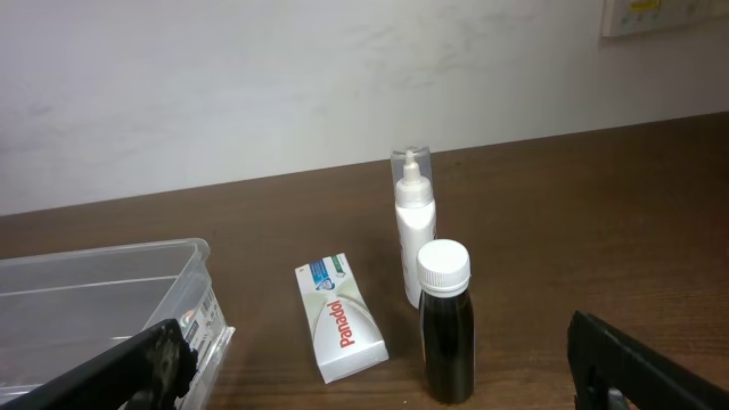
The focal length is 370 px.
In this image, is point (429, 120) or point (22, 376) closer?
point (22, 376)

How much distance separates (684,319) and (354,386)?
0.830 ft

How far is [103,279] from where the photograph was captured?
329mm

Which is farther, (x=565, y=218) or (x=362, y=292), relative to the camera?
(x=565, y=218)

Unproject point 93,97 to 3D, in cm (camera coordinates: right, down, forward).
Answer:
(-43.2, -17.2, 59.1)

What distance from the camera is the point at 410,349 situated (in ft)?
0.961

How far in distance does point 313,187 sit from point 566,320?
0.391m

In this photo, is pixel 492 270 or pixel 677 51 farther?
pixel 677 51

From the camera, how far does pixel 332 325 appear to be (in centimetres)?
29.4

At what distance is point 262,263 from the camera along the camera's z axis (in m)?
0.425

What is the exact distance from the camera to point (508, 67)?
0.555 m

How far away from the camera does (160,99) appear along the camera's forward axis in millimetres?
594

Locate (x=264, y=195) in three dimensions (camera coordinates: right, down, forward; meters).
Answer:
(-0.152, -0.013, 0.583)

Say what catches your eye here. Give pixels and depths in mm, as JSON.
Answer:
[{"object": "white cap", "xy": [444, 267], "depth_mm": 204}, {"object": "white spray bottle", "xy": [412, 228], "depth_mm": 277}, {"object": "white Panadol box", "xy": [340, 318], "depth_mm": 298}]

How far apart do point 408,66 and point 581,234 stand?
1.125 feet

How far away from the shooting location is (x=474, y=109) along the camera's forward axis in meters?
0.590

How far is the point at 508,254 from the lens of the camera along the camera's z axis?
37.1 centimetres

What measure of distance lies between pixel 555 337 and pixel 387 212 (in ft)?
0.805
